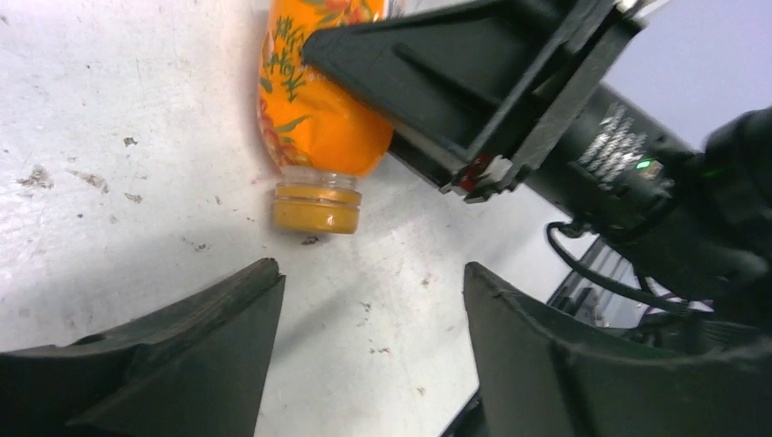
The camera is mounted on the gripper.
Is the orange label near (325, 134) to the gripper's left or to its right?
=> left
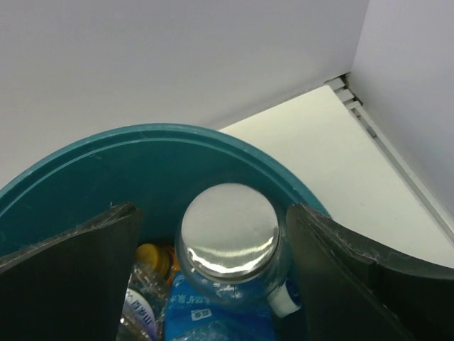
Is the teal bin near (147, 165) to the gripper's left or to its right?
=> left
